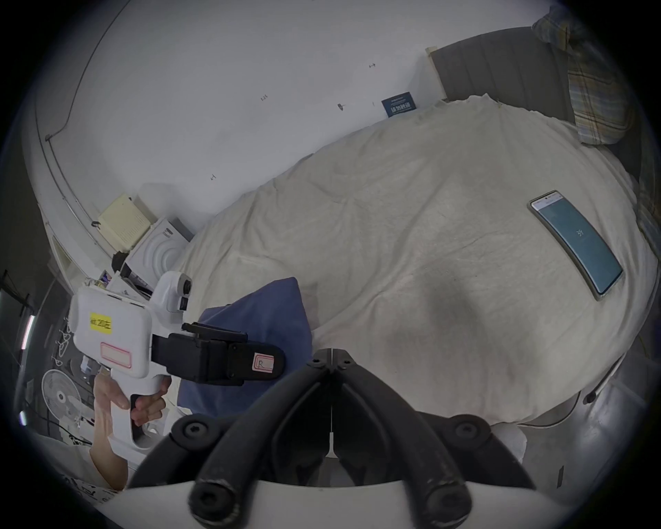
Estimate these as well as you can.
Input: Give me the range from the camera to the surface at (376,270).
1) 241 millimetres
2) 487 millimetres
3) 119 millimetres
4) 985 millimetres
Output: 1)
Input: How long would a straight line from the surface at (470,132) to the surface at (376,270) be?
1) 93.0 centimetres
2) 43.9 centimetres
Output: 2)
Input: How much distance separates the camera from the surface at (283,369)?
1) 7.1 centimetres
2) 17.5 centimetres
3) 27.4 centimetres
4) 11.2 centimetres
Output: 2)
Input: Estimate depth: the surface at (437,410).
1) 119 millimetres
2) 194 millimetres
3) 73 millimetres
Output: 1)
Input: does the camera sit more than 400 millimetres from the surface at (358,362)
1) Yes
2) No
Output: 2)
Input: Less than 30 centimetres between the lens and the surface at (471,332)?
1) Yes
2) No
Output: 1)
